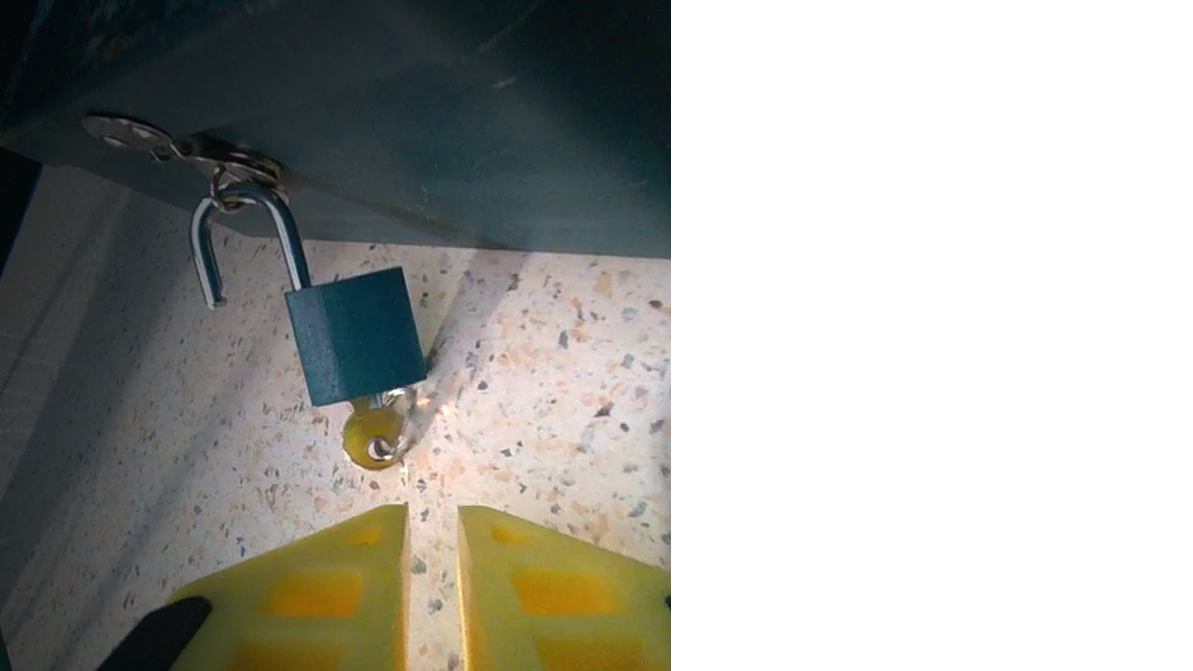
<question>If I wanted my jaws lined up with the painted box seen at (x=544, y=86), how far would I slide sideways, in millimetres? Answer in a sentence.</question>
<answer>Seen from the wrist camera, the painted box seen at (x=544, y=86) is offset from the fingertips by 10 mm right.</answer>
